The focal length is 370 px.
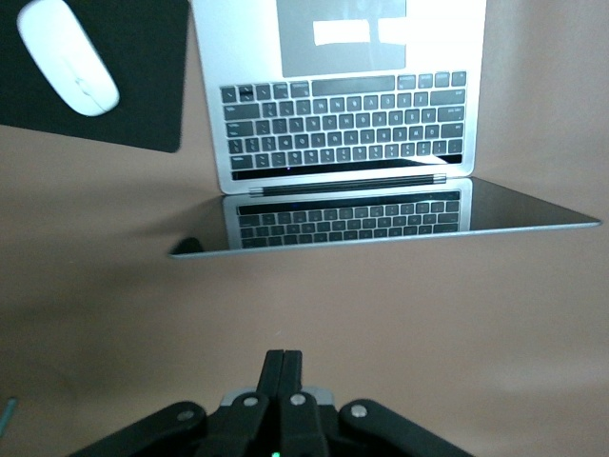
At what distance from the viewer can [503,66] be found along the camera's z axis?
40.7cm

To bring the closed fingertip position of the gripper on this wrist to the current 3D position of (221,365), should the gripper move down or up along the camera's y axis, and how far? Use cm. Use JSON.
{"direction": "down", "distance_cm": 12.5}

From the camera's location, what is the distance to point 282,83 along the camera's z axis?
0.40 meters

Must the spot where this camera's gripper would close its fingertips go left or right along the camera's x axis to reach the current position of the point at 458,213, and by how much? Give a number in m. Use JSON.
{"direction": "right", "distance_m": 0.140}

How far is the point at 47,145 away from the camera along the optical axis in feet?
1.35

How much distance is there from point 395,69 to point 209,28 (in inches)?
7.88

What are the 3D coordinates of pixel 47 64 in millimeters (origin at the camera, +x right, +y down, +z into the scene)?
(-260, -168, 365)

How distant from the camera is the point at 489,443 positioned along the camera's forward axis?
597 millimetres

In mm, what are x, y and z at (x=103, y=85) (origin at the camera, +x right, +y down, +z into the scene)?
(-212, -153, 379)

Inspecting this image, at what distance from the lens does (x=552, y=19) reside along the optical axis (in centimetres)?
39.4

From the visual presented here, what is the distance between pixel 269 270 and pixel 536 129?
36.4 centimetres

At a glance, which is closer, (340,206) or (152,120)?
(340,206)

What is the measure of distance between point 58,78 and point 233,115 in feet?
0.58

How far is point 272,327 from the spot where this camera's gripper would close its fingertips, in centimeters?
34.8

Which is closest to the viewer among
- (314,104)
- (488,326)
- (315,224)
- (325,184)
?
(315,224)

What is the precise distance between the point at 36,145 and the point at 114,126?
93mm

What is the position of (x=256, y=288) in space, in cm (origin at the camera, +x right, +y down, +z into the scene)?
(-6.7, 7.2, 48.3)

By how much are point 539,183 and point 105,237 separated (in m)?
0.54

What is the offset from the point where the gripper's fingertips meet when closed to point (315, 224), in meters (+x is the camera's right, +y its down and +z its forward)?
(0.017, -0.070, 0.161)

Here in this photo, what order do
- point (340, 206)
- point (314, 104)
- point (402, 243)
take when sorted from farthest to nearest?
point (402, 243)
point (314, 104)
point (340, 206)

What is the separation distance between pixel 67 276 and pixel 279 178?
30.0 cm

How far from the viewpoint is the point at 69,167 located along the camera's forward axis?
1.383ft

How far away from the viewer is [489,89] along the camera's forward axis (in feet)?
1.36

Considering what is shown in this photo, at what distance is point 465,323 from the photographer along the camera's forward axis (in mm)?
517

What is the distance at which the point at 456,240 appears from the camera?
0.47 meters

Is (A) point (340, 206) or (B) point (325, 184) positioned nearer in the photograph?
(A) point (340, 206)
